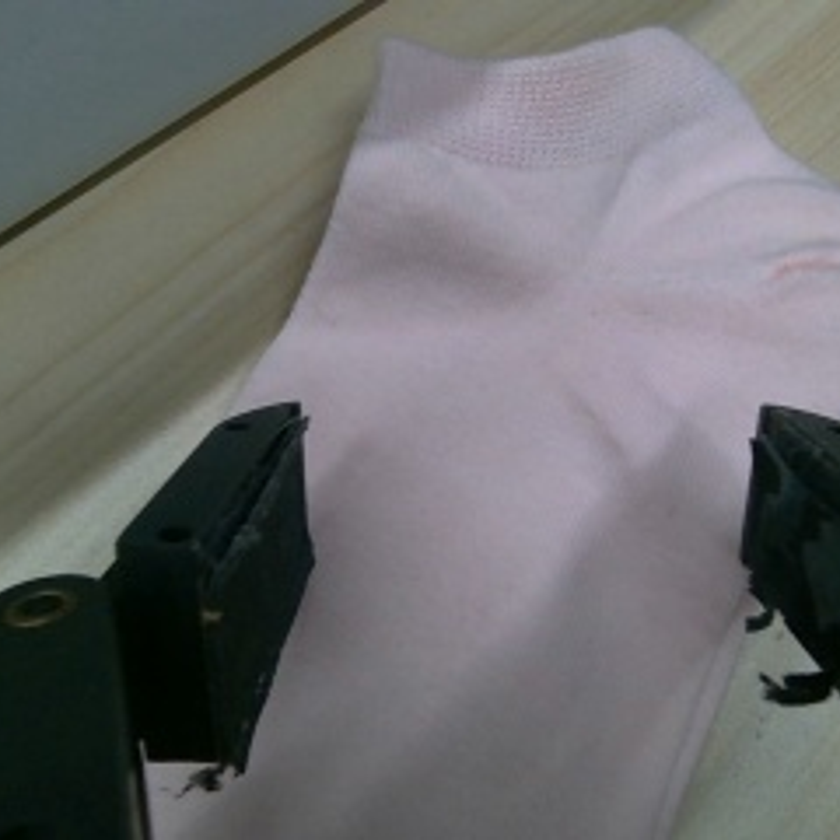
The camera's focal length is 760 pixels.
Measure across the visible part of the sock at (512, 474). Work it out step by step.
Actual span ≈ 8.3 cm
Opposite edges: (257, 368), (739, 568)
Span in the image = √((739 - 257)² + (568 - 368)²) = 522 px
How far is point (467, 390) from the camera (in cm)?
12.5
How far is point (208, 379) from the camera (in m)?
0.121
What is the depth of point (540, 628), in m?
0.114
